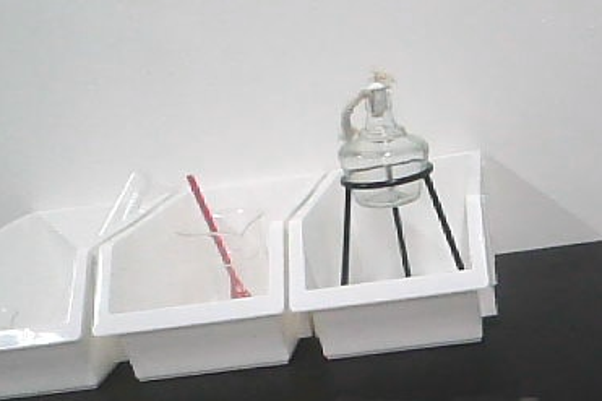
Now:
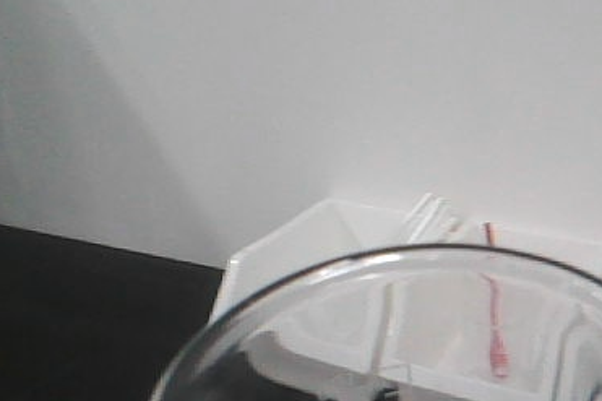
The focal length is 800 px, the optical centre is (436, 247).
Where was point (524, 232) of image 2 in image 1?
[238, 186]
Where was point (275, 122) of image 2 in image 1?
out of view
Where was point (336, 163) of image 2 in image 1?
[27, 173]
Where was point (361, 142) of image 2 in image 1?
[46, 143]
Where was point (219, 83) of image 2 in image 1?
out of view
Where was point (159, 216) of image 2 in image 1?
out of view
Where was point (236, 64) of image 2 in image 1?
out of view
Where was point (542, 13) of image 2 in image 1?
out of view
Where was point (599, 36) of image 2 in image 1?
out of view
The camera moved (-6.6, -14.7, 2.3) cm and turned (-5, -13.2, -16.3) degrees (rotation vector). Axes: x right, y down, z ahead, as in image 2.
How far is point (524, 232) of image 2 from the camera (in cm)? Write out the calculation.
In image 1: (238, 186)
Lens distortion: small
Corrected for the turn = (238, 186) rotated by (5, 13.2, 16.3) degrees = (457, 92)
Disparity in y = 92 - 232 = -140 px
Pixels from centre = 92 - 247 = -155 px
Depth = (focal length * move down - pixels from centre * move ahead) / disparity = (800 * (-14.7) - (-155) * 2.3) / (-140) = (-11760 - (-356.5)) / (-140) = -11403.5 / (-140) = 81.5 cm
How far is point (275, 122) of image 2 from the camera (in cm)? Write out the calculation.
In image 1: out of view, so can't triangulate
Depth by eye ≈ 86.7 cm
